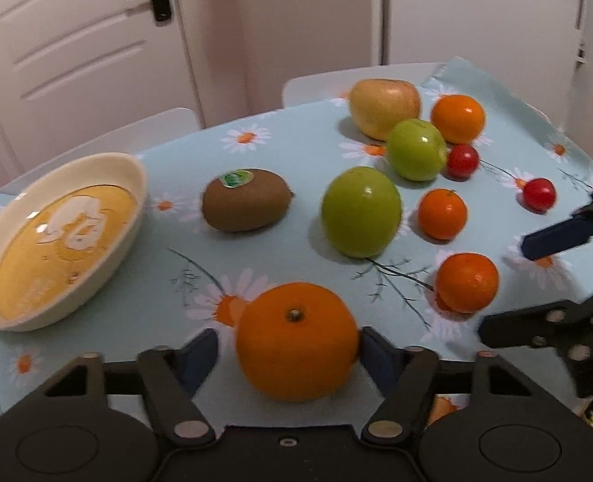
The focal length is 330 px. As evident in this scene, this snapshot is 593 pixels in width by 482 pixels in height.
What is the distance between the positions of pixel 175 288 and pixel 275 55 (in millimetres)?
806

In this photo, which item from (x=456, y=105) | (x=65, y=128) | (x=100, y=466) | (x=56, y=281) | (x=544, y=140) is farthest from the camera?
(x=65, y=128)

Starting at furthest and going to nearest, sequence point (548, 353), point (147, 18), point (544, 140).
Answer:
point (147, 18) → point (544, 140) → point (548, 353)

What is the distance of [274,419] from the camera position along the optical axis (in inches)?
5.66

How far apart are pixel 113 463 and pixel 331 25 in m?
0.640

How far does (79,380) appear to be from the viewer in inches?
3.00

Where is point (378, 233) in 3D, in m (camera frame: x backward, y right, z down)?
(-0.188, 0.048, -0.005)

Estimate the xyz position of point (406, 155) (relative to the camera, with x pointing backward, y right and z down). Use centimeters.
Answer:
(-24.1, 8.6, -6.7)

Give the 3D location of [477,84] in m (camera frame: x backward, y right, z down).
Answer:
(-0.370, 0.251, -0.220)

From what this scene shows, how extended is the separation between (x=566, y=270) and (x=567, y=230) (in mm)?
66

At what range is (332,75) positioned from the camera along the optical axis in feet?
1.208

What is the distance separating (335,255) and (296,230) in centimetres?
3.5

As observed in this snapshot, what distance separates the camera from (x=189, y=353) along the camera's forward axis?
0.110m

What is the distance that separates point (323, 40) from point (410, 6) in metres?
0.199

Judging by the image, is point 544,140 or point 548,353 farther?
point 544,140

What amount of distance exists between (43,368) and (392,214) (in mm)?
250

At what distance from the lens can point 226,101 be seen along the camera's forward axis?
3.873 ft

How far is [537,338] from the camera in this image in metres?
0.106

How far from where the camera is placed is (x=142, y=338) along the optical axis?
178 mm

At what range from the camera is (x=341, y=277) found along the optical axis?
202mm

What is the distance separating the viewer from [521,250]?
0.619 feet

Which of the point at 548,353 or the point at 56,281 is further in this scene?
the point at 56,281

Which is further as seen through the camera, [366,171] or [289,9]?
[289,9]
